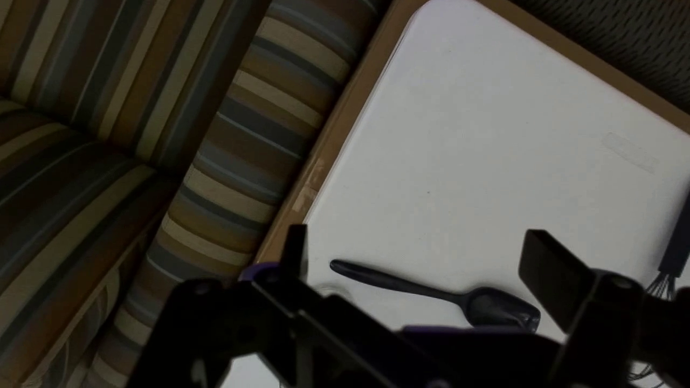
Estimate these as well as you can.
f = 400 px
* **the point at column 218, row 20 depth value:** 24.8 inches
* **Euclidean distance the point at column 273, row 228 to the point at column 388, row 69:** 9.2 inches
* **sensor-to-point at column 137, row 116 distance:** 25.2 inches
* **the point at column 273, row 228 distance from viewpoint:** 19.4 inches
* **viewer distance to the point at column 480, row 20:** 16.9 inches
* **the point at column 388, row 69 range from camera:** 17.0 inches
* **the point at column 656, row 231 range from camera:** 19.2 inches
